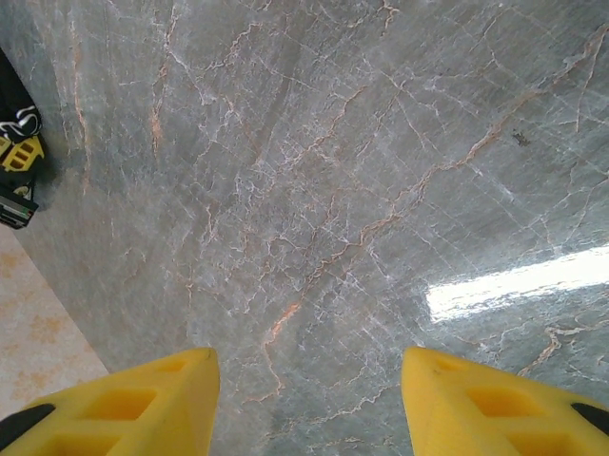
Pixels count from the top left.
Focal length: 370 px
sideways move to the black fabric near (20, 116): Left 290 millimeters
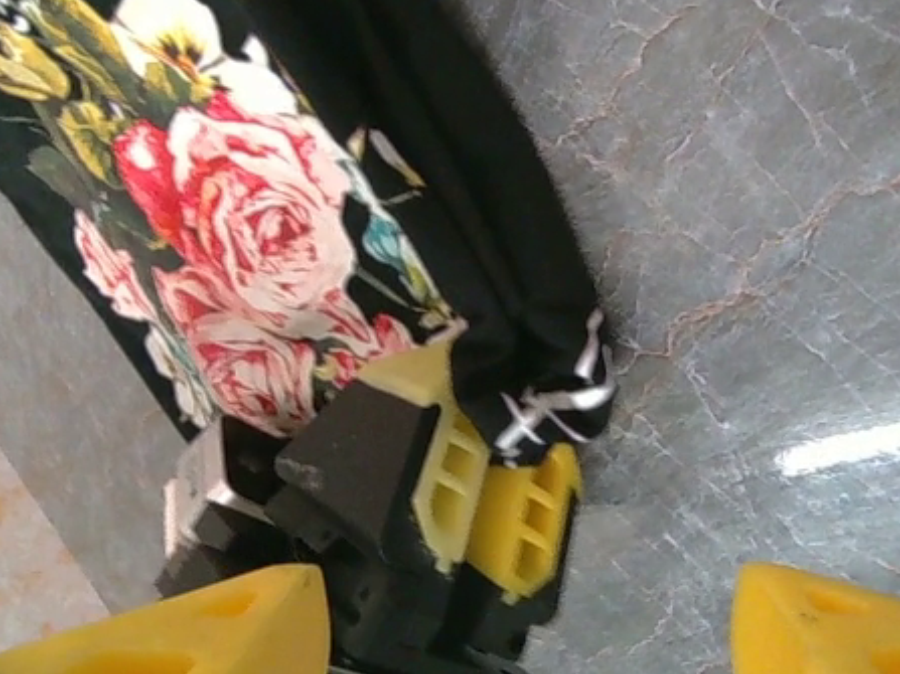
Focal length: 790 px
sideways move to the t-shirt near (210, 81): Left 83 millimeters
